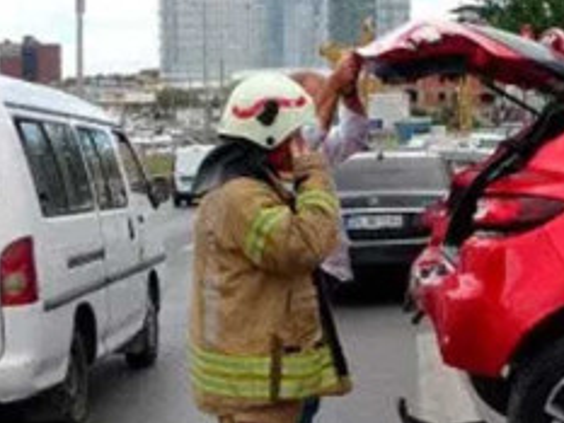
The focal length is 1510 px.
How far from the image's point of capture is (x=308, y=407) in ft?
20.2

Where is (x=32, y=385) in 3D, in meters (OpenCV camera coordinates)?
(-1.18, 0.83, 7.40)

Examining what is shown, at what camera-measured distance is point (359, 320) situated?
13131 millimetres

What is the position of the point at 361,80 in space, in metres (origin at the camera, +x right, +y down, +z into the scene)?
(0.34, -0.56, 6.48)

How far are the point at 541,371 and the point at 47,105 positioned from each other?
4.13m

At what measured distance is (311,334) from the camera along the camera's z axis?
503 centimetres

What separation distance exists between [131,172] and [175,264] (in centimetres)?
940

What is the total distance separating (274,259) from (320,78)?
187 cm

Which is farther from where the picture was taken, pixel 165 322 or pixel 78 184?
pixel 165 322

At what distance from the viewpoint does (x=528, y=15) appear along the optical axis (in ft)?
190

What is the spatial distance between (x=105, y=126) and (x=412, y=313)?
371 centimetres

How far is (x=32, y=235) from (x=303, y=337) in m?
2.74

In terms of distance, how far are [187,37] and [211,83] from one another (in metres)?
7.04

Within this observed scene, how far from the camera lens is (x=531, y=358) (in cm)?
548

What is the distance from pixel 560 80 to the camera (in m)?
5.89

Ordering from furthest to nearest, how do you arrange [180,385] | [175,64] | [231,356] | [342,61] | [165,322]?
[175,64], [165,322], [180,385], [342,61], [231,356]

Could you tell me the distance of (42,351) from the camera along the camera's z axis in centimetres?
746

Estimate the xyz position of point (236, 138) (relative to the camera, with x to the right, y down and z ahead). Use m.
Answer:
(-0.15, -0.24, 5.00)

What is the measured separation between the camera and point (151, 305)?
35.7 feet

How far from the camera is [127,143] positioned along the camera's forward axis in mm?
10749

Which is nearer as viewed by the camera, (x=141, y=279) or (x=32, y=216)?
(x=32, y=216)

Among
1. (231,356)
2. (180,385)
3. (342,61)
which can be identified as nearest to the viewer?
(231,356)

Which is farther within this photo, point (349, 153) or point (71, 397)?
point (71, 397)
